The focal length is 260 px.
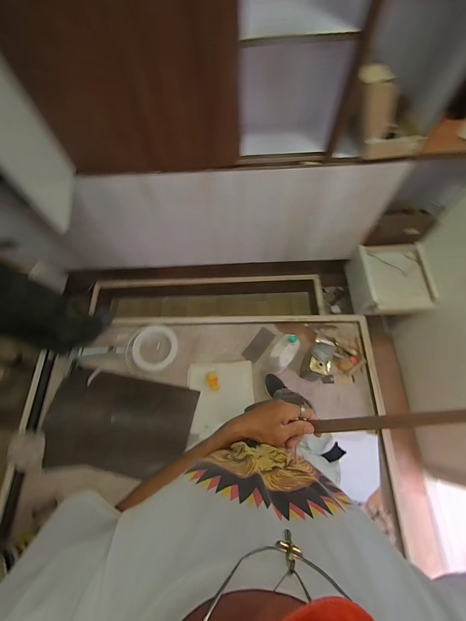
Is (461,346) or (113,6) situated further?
(461,346)

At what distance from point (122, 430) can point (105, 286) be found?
3.224 feet

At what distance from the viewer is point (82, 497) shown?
1.177ft

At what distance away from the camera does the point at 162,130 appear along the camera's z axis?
95.9 cm

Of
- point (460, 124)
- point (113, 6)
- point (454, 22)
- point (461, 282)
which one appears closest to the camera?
point (113, 6)

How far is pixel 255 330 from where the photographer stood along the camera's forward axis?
1.53 m

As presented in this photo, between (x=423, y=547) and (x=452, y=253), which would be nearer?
(x=452, y=253)

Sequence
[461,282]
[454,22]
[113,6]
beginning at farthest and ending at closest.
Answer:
[461,282] → [454,22] → [113,6]

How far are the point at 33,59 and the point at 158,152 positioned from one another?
424mm

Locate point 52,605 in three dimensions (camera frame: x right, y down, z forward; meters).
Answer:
(-0.122, 0.199, 0.178)

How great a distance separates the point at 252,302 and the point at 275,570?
5.896ft

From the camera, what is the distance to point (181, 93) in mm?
837

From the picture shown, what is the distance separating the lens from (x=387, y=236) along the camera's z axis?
143.1cm

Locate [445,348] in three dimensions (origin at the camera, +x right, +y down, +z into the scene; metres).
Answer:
(1.144, 0.203, 1.423)

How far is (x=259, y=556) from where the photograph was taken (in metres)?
0.19

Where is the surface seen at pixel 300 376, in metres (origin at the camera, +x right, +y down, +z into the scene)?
(0.359, 0.349, 1.404)

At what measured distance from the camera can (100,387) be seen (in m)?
1.44

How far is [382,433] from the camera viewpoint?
1.30m

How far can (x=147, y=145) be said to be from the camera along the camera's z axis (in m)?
1.05

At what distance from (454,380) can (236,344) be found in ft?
3.80

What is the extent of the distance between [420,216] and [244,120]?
3.541ft

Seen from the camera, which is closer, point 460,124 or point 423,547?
point 460,124

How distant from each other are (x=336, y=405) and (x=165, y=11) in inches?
65.28
